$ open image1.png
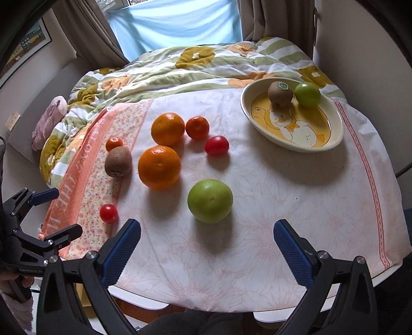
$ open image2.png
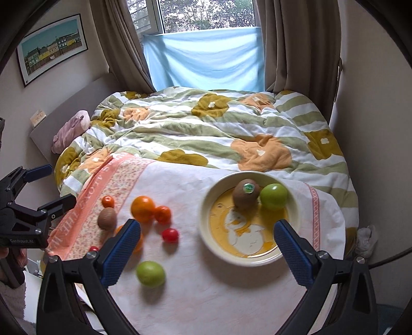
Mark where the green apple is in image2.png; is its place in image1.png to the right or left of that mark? left
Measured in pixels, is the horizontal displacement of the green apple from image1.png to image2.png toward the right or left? right
